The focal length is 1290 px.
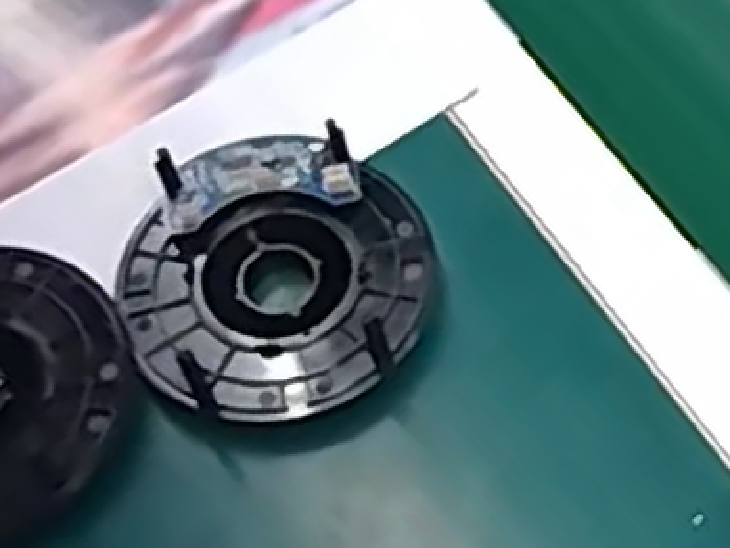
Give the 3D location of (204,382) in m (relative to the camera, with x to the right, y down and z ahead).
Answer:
(-0.050, 0.035, 0.423)

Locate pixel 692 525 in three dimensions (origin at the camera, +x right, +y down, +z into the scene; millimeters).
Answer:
(103, 80, 393)

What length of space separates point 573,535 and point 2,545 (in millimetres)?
174

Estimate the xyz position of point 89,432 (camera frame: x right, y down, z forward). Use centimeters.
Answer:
(-8.4, 5.0, 42.1)

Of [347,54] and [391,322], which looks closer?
[391,322]

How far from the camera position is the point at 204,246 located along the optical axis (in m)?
0.453

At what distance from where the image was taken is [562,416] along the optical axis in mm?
427

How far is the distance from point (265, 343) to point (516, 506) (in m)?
0.097

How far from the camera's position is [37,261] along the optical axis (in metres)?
0.460

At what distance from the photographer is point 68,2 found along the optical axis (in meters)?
0.536

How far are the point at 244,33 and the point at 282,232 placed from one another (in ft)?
0.338

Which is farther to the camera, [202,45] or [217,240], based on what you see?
[202,45]

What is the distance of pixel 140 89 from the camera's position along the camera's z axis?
0.512m

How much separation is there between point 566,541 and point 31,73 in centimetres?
27.1

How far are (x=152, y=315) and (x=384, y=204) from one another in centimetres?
8.5

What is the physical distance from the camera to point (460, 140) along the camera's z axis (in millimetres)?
482

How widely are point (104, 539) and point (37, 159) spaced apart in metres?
0.152

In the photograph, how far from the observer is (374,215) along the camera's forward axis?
0.449 m

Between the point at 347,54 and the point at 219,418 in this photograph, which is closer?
the point at 219,418

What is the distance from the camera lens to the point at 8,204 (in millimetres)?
491

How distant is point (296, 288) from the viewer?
461 millimetres
